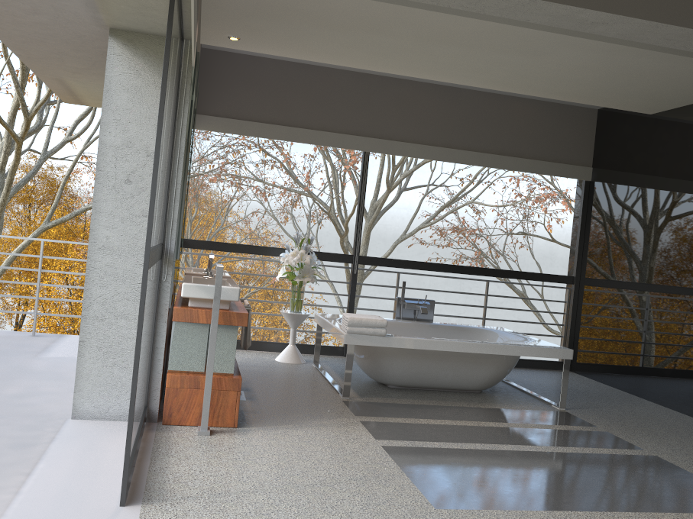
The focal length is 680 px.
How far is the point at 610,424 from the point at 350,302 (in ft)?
9.40

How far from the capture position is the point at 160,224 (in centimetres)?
357

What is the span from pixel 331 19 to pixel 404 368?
281 centimetres

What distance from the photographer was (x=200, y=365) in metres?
4.15

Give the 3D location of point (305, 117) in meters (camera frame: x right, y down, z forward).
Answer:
(-0.43, -1.46, 6.96)

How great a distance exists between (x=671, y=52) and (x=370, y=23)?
218 centimetres

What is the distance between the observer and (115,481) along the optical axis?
3111mm

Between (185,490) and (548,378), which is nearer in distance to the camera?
(185,490)

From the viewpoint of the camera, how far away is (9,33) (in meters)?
4.27

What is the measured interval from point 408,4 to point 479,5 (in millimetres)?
1516

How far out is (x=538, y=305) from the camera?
953 cm

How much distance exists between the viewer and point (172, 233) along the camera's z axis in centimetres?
406

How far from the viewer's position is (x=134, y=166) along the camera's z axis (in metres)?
4.00

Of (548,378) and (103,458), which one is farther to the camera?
(548,378)

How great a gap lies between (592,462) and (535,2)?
2.78 meters

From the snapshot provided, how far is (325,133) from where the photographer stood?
701 cm

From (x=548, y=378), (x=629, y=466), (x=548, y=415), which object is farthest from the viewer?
(x=548, y=378)

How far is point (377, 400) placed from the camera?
5.30 metres

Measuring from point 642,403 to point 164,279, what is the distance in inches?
181

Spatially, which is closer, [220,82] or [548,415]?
[548,415]

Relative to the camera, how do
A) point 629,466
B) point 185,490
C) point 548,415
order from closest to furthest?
point 185,490 → point 629,466 → point 548,415

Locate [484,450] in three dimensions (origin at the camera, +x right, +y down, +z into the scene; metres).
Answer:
(0.85, 1.18, 4.22)

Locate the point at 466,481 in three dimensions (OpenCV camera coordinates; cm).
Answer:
(63, 117, 362)
